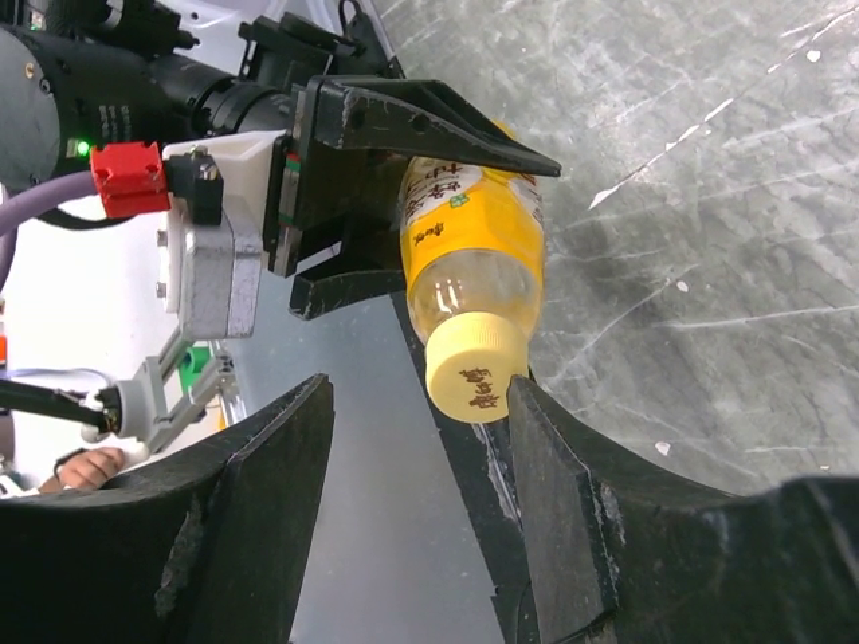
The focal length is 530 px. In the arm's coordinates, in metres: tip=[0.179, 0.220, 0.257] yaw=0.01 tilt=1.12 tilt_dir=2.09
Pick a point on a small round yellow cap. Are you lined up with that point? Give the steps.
Small round yellow cap: at (475, 349)
Going straight down, the gripper lands at: (433, 383)
Error right in the picture ≈ 0.014 m
Error up in the picture ≈ 0.010 m
Picture right, in the arm's axes = (cos(yaw), sin(yaw)) = (cos(0.01), sin(0.01)) = (1.000, 0.010)
Picture up, in the arm's axes = (-sin(yaw), cos(yaw)) = (-0.010, 1.000)
Move = error right × picture right + error up × picture up = 0.014 × (1.000, 0.010) + 0.010 × (-0.010, 1.000) = (0.014, 0.010) m
Goal = tip + move = (0.179, 0.220) + (0.014, 0.010) = (0.193, 0.230) m
Distance to move = √(0.014² + 0.010²) = 0.017 m
Lined up (within 0.02 m)? 0.017 < 0.02, so yes
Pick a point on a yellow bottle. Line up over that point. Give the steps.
Yellow bottle: at (473, 224)
Going straight down, the gripper lands at: (433, 383)
Error right in the picture ≈ -0.019 m, ignoring height (the point only appears right of the landing spot because of the viewpoint)
Error up in the picture ≈ 0.054 m
Picture right, in the arm's axes = (cos(yaw), sin(yaw)) = (cos(0.01), sin(0.01)) = (1.000, 0.010)
Picture up, in the arm's axes = (-sin(yaw), cos(yaw)) = (-0.010, 1.000)
Move = error right × picture right + error up × picture up = -0.019 × (1.000, 0.010) + 0.054 × (-0.010, 1.000) = (-0.020, 0.054) m
Goal = tip + move = (0.179, 0.220) + (-0.020, 0.054) = (0.159, 0.274) m
Distance to move = √((-0.020)² + 0.054²) = 0.058 m
Lined up before moving (within 0.02 m)? 0.058 ≥ 0.02, so no
